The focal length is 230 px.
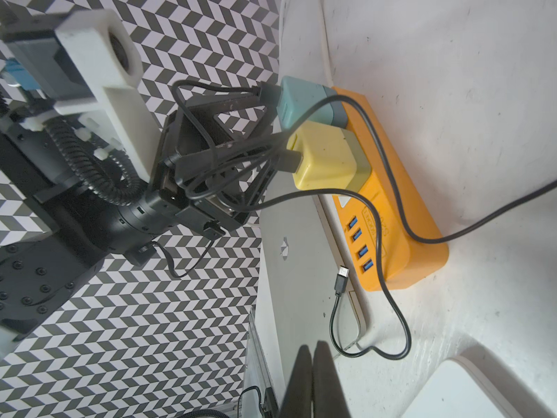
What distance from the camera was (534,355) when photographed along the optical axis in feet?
0.292

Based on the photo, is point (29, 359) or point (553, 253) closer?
point (553, 253)

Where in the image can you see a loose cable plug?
(342,275)

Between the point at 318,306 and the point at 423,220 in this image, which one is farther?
the point at 318,306

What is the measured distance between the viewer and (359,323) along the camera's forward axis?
178mm

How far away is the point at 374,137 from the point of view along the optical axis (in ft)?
0.453

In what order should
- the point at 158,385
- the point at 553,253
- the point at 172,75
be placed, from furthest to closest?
the point at 158,385 → the point at 172,75 → the point at 553,253

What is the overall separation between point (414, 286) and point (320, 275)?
10.6 cm

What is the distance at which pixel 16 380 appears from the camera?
0.478 metres

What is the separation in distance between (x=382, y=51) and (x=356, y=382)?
250mm

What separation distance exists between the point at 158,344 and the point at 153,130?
565mm

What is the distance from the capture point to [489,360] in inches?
4.08

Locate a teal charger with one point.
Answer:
(306,103)

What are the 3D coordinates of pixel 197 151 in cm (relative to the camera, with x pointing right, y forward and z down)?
(-5.9, 17.8, -4.0)

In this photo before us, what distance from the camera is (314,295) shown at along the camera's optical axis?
9.96 inches

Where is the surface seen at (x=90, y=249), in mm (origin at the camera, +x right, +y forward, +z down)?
(-146, 191, 29)

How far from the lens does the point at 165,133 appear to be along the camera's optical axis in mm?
180

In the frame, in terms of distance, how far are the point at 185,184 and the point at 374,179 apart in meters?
0.121

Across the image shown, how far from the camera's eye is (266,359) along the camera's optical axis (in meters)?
0.080

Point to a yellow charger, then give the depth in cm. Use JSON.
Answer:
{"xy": [326, 159], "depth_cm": 13.3}
